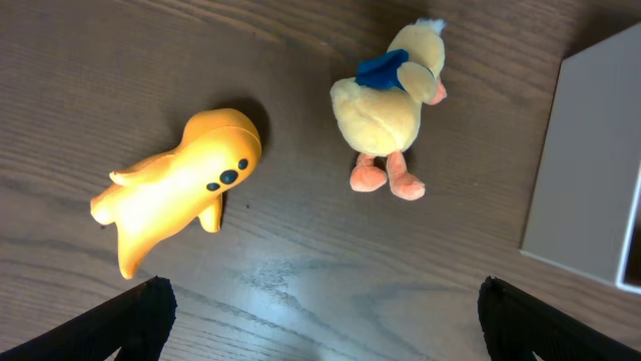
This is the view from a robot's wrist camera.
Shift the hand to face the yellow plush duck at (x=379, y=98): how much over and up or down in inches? right by 1.7, up by 0.8
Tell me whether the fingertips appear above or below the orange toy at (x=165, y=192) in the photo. below
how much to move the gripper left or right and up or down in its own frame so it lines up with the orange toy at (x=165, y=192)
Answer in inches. left by 4.5, down by 1.6
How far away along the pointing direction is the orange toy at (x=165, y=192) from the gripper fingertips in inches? 5.5
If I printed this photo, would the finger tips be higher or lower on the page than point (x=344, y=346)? higher
